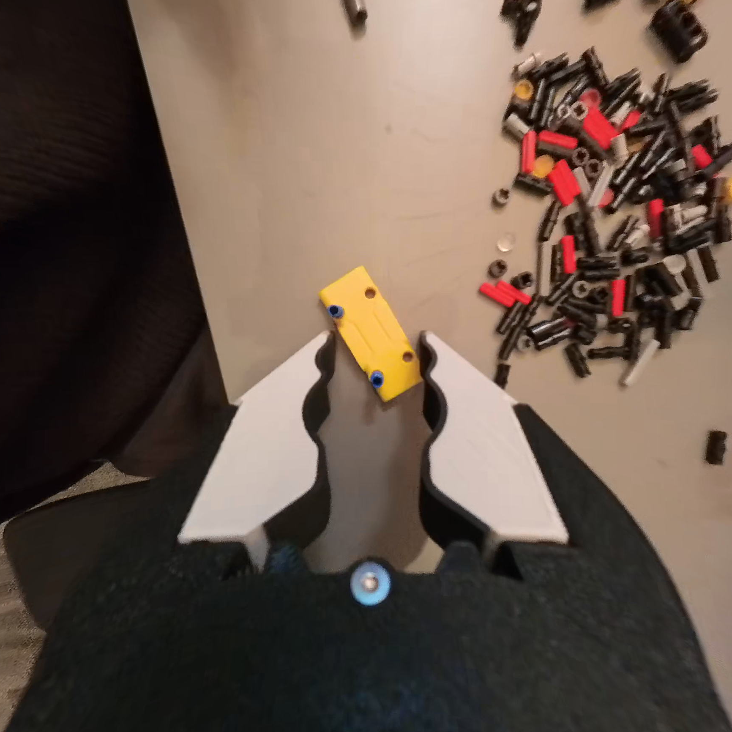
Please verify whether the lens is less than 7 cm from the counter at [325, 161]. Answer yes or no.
No.

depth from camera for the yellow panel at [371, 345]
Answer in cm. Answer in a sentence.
Relative to the camera, the yellow panel at [371, 345] sits at a depth of 15.0 cm.

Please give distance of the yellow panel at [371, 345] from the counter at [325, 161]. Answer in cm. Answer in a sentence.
The distance of the yellow panel at [371, 345] from the counter at [325, 161] is about 8.2 cm.

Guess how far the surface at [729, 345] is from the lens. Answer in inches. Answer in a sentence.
Relative to the camera, the surface at [729, 345] sits at a depth of 5.9 in.

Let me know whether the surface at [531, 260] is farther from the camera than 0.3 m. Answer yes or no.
No.

